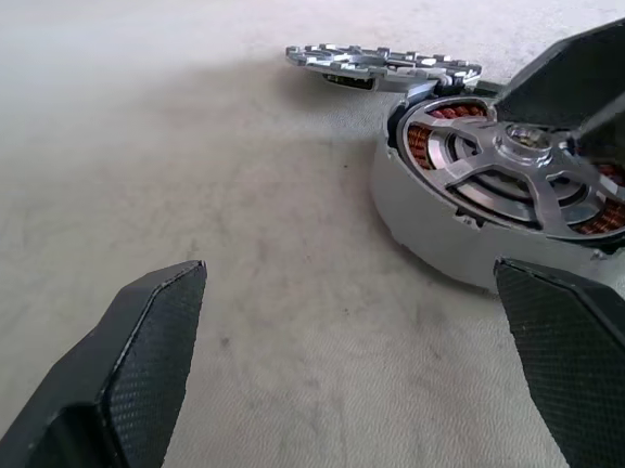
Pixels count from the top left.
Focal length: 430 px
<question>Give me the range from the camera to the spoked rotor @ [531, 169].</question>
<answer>Roughly 5.0 inches from the viewpoint.</answer>
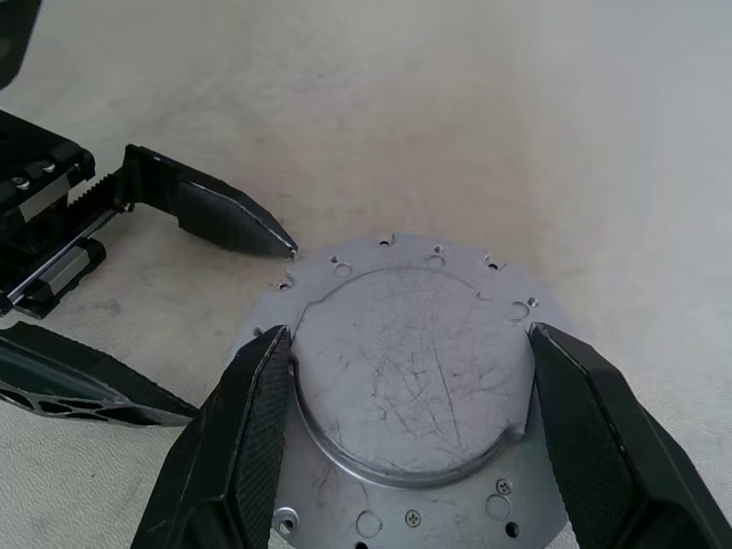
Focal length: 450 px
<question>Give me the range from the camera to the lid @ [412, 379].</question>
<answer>Roughly 3.9 inches from the viewpoint.</answer>
